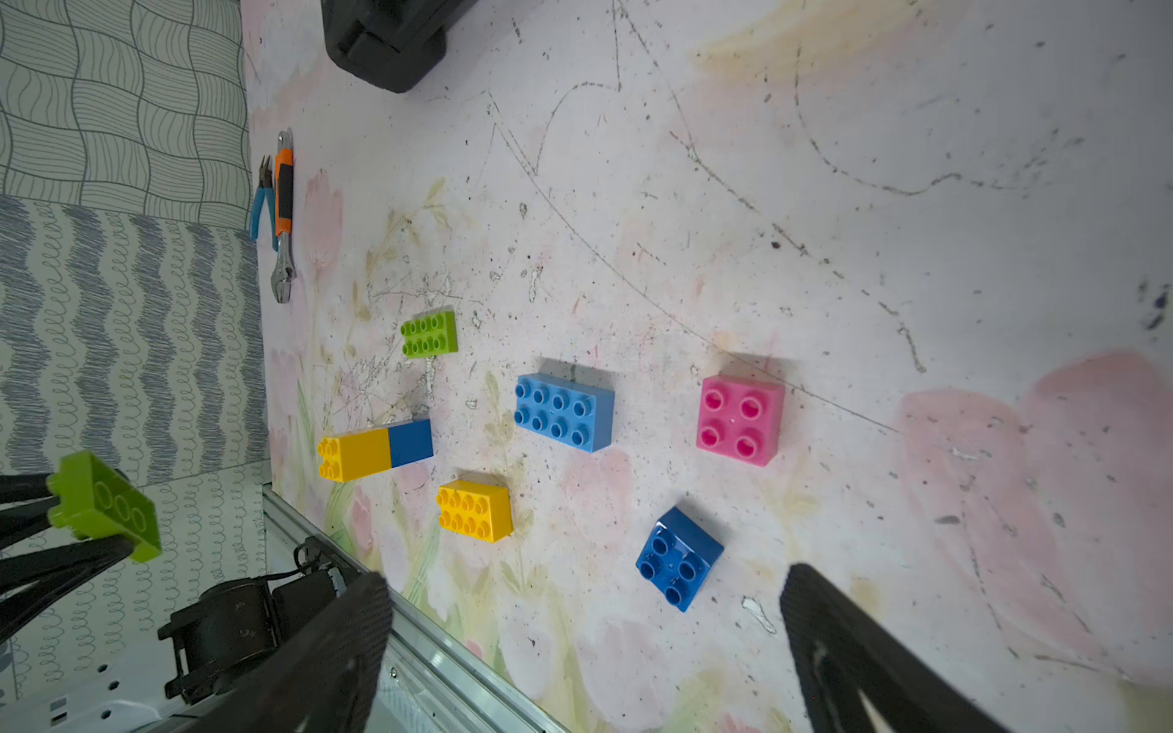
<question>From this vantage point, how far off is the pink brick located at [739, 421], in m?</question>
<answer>0.183 m</answer>
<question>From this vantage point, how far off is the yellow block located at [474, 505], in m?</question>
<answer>0.308 m</answer>
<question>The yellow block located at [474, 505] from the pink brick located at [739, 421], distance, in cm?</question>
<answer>21.0 cm</answer>
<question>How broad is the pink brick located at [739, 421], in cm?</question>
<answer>3.4 cm</answer>
